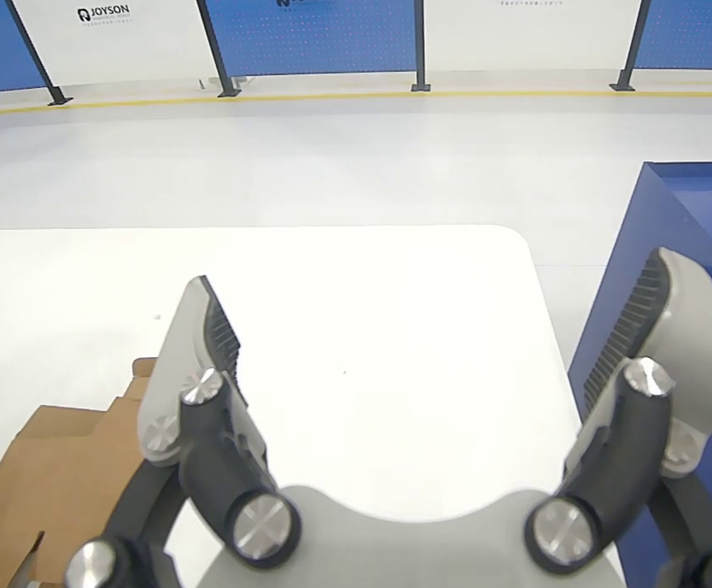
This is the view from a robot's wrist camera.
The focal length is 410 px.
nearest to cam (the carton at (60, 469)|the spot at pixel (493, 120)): carton at (60, 469)
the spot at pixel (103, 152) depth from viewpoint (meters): 2.6
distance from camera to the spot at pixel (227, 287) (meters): 0.5
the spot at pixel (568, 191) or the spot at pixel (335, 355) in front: spot at pixel (335, 355)
